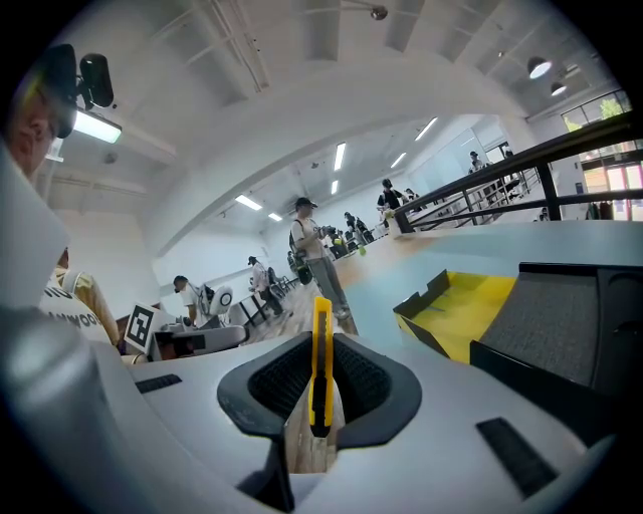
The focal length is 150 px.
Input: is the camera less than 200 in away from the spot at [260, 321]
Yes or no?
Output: Yes.
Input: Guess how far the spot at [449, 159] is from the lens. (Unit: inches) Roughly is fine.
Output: About 130 in.
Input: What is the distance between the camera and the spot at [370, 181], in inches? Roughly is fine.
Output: About 203 in.
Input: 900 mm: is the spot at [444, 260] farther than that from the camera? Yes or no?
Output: No.
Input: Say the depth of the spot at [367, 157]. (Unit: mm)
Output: About 4222 mm.
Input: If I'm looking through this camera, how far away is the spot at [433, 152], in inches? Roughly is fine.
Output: About 144 in.
